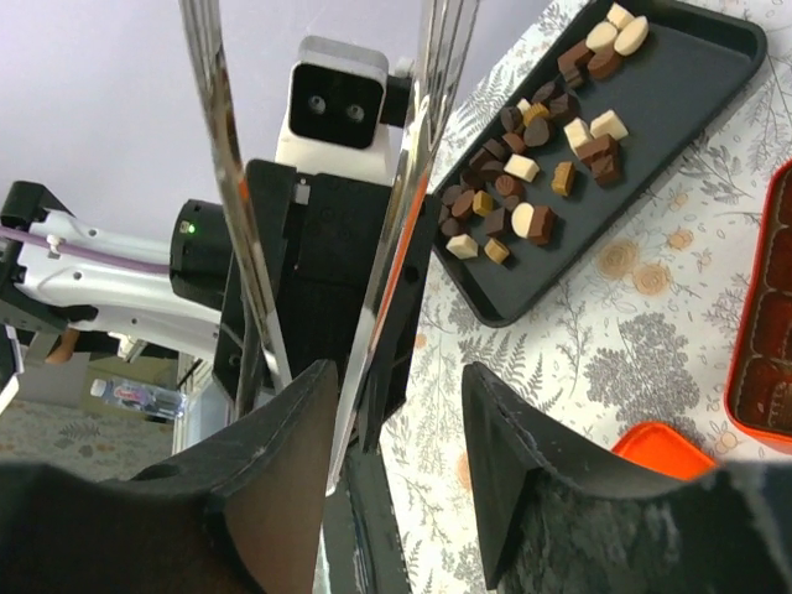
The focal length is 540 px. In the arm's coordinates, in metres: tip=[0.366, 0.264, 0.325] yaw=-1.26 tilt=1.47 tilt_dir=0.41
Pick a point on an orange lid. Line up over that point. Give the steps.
Orange lid: pixel (654, 446)
Spot straight below the gripper: (763, 512)
Offset right in the image ≈ -0.056 m
Offset up in the image ≈ 0.054 m
Image right, in the arm's axes = (cos(yaw), sin(yaw)) = (cos(-1.26), sin(-1.26)) = (0.306, -0.952)
Image up, in the arm's axes = (-sin(yaw), cos(yaw)) = (0.952, 0.306)
Move = offset right × image right + offset up × image up = -0.056 × (0.306, -0.952) + 0.054 × (0.952, 0.306) = (0.034, 0.070) m
New position = tip + move = (0.366, 0.264) + (0.034, 0.070) = (0.400, 0.334) m
Length of the move = √(0.034² + 0.070²) = 0.078 m
Lined up to begin with (within 0.02 m)? 0.078 ≥ 0.02, so no
